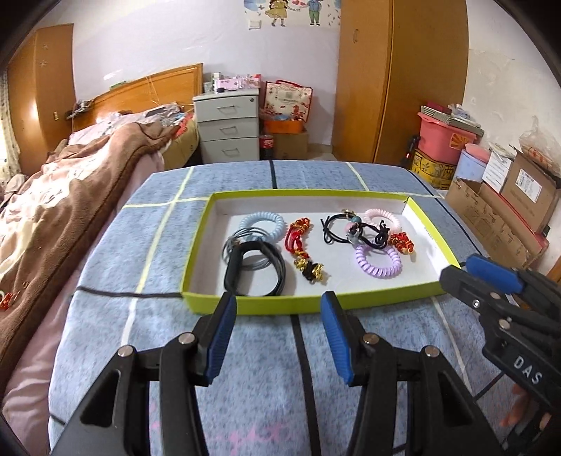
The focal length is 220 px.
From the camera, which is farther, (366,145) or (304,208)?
(366,145)

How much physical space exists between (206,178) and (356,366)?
36.3cm

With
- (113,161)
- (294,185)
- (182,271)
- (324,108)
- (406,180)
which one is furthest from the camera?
(324,108)

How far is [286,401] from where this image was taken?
12.5cm

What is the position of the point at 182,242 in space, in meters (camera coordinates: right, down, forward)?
(-0.114, 0.002, 0.240)

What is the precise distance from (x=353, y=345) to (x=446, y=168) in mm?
1184

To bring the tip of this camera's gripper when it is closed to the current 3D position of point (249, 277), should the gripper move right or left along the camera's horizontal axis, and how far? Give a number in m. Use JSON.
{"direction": "left", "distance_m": 0.027}

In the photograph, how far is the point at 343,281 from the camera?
0.20 m

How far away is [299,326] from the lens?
17.3 cm

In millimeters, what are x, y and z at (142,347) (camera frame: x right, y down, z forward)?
(-117, 93, 144)

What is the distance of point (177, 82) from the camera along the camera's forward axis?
118.0 cm

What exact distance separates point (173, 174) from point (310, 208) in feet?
0.91

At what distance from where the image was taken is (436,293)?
0.595 ft

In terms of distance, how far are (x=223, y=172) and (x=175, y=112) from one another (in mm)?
1300

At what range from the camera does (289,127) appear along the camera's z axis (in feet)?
4.69

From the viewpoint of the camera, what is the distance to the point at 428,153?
0.82 meters

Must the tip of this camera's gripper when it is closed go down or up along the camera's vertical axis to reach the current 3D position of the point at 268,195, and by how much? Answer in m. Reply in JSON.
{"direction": "up", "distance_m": 0.093}

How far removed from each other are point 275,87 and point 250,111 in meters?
0.40

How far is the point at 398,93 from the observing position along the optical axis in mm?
742

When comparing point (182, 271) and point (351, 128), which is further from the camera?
point (351, 128)

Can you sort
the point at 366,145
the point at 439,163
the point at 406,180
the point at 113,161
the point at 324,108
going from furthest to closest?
the point at 324,108
the point at 366,145
the point at 439,163
the point at 113,161
the point at 406,180

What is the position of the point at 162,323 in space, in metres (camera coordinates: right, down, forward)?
(-0.104, 0.074, 0.164)

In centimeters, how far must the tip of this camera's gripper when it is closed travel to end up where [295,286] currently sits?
7.2

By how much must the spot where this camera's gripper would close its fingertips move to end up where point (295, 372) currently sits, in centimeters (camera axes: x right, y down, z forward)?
(1.4, 6.5, 1.1)

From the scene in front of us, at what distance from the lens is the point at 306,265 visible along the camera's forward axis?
0.664ft

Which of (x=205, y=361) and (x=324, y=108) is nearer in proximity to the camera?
(x=205, y=361)

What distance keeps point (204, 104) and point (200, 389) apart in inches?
53.10
